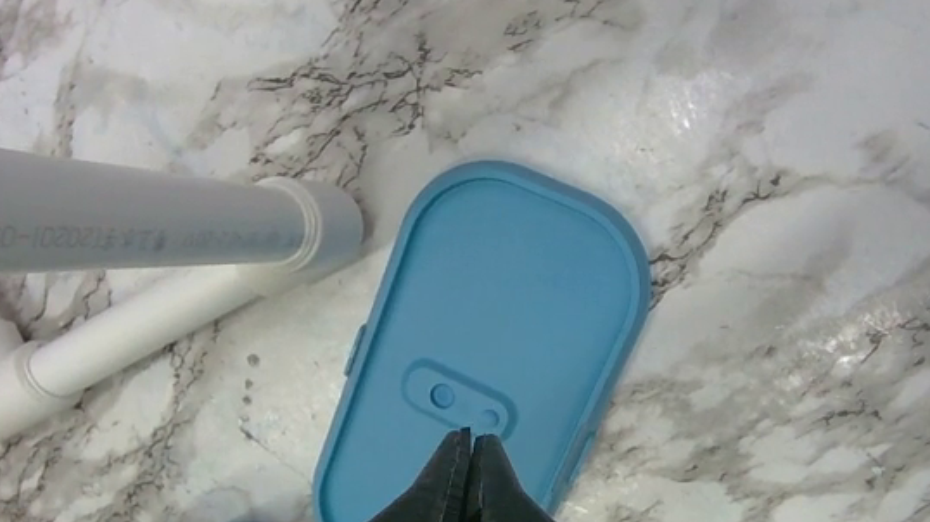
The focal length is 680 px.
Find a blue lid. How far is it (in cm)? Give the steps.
Position in the image: (503, 325)
Endpoints: (362, 327), (598, 423)
Apparent size = √((598 − 362)² + (423 − 327)²) = 255 px
Actual size ≈ 10.2 cm
Distance from the camera = focal length × actual size ÷ apparent size = 680 × 10.2 ÷ 255 = 27.2 cm
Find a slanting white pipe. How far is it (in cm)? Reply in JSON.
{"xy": [7, 382], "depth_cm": 29.4}
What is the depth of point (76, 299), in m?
0.32
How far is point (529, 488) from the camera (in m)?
0.27
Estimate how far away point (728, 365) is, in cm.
25.5
